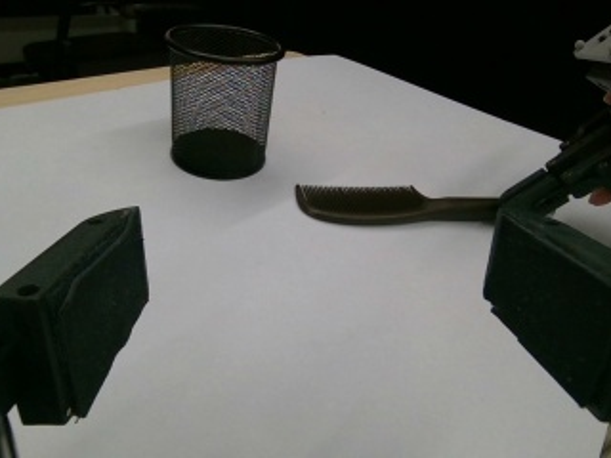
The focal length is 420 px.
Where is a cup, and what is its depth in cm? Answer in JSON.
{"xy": [224, 100], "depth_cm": 30.2}
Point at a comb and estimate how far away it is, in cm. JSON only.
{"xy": [363, 203], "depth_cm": 33.5}
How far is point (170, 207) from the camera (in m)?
0.306
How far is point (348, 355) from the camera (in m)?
0.225
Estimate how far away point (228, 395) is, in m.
0.196
